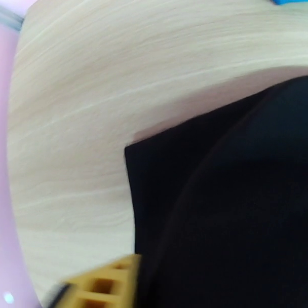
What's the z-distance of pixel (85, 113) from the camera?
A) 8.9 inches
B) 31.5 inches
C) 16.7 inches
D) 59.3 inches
A
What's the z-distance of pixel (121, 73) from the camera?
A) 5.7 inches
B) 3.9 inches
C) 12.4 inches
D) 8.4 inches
D
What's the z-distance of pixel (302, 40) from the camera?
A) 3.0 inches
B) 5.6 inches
B
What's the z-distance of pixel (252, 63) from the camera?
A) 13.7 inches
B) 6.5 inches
B
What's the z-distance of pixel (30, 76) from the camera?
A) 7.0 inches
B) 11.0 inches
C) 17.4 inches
B
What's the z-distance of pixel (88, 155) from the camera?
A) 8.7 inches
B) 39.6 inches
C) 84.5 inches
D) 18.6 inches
A
